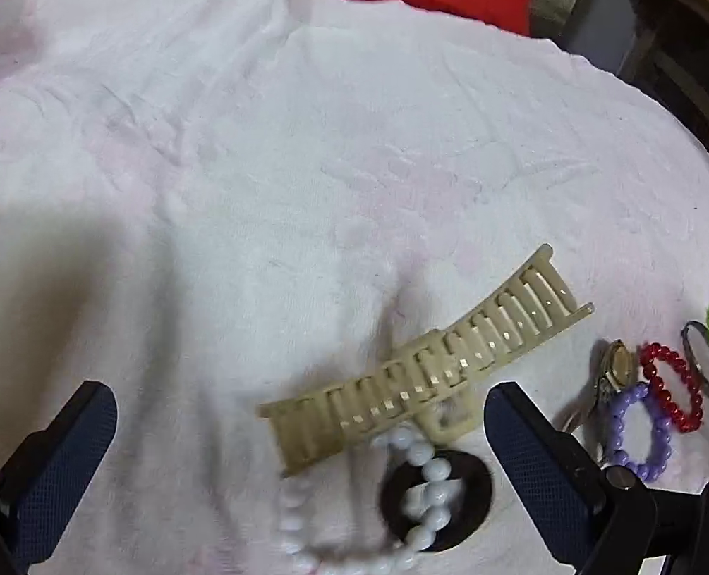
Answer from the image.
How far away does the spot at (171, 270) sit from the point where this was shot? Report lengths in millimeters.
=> 200
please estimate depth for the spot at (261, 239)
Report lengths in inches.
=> 8.6
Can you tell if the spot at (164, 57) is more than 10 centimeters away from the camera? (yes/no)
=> Yes
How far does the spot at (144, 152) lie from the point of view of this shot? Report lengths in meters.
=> 0.236
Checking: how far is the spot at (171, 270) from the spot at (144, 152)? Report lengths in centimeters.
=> 9.3
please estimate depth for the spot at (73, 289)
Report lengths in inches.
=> 7.1
